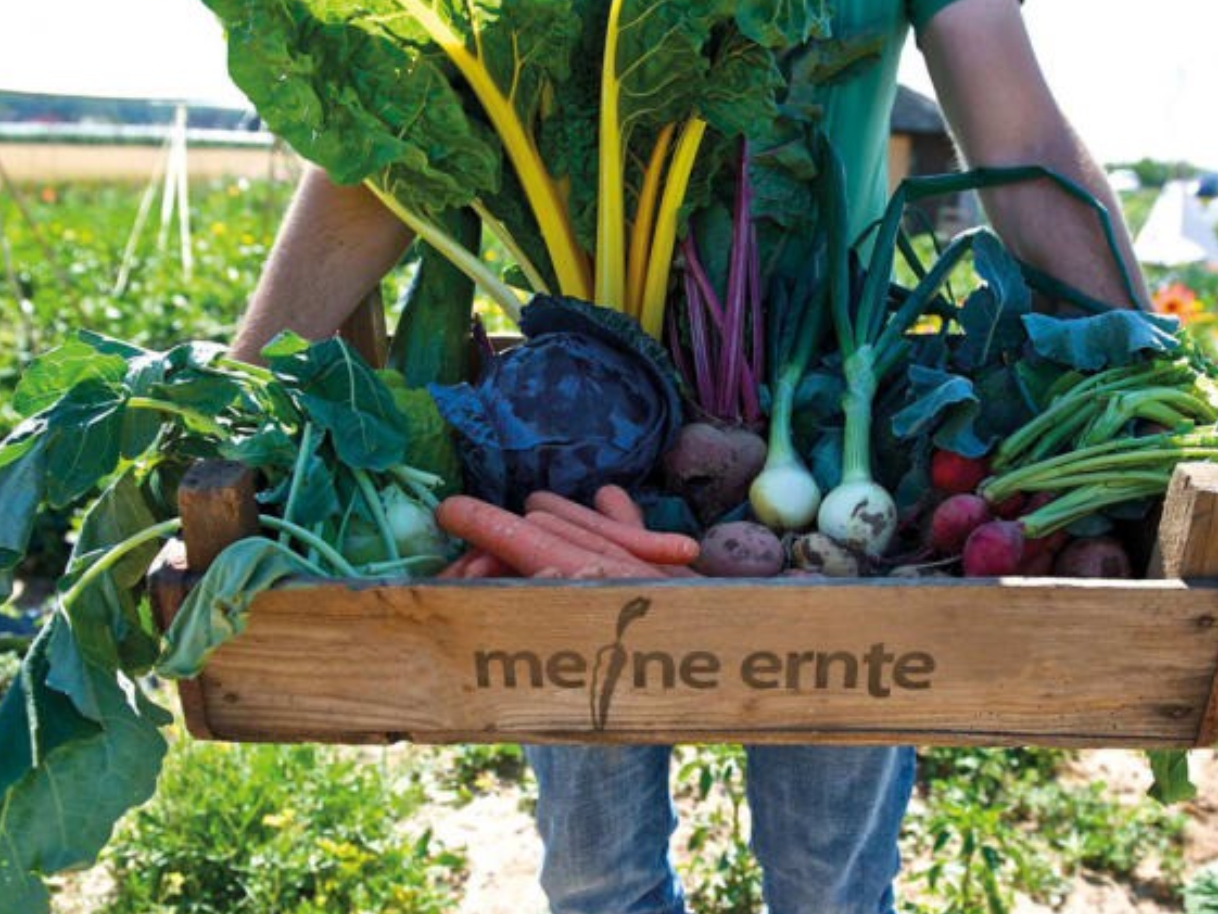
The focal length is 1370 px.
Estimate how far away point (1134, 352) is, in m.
0.812
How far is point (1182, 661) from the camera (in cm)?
69.6
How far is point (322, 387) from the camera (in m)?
0.763
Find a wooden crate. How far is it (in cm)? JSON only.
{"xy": [732, 654], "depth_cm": 69.8}
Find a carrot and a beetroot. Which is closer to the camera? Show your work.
Carrot: at (519, 541), depth ≈ 75.8 cm
Beetroot: at (713, 465), depth ≈ 85.1 cm
Comparison: 75.8 < 85.1
Closer: carrot
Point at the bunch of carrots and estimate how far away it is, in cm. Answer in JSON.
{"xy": [563, 539], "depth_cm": 77.9}
